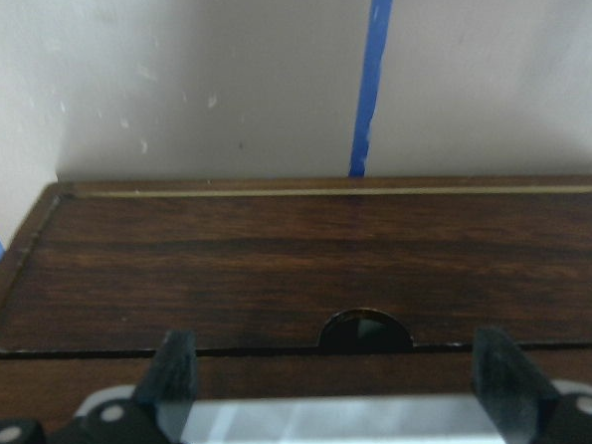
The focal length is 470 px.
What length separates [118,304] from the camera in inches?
8.18

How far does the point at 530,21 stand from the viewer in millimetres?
221

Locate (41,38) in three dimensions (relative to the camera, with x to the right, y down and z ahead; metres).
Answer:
(-0.123, -0.089, 0.224)

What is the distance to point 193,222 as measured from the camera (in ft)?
0.808

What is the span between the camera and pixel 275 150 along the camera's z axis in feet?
0.880

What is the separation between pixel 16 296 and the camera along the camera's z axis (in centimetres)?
21.1

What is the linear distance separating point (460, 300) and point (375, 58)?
12.4cm

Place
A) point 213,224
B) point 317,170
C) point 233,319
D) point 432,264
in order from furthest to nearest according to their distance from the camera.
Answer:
point 317,170
point 213,224
point 432,264
point 233,319

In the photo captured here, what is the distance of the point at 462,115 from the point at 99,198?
0.677 ft

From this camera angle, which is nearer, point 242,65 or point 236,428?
point 236,428

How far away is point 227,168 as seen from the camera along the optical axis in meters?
0.277

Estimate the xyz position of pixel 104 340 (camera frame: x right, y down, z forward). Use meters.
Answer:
(-0.079, 0.049, 0.195)

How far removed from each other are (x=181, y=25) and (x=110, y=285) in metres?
0.127

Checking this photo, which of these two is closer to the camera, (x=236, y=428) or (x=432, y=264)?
(x=236, y=428)

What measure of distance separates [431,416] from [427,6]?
0.180 meters

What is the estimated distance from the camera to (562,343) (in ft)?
0.634

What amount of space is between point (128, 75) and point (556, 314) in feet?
0.765

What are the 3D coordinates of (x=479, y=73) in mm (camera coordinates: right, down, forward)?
(95, -77, 238)

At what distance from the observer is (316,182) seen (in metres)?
0.268

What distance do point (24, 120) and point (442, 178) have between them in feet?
0.775

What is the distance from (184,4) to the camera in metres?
0.214

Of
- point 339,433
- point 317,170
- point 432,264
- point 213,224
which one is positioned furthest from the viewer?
point 317,170

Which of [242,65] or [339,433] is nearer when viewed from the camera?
[339,433]
